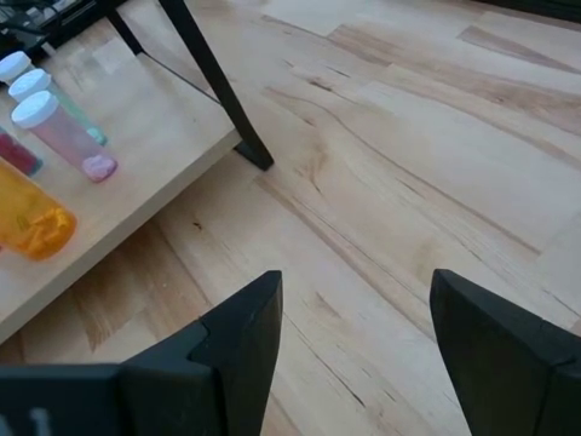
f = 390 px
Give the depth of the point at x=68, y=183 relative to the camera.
30.6 cm

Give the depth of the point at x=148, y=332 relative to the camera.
25.3 cm

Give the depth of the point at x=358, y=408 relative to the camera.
18.3 cm

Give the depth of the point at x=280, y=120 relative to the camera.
32.7 cm

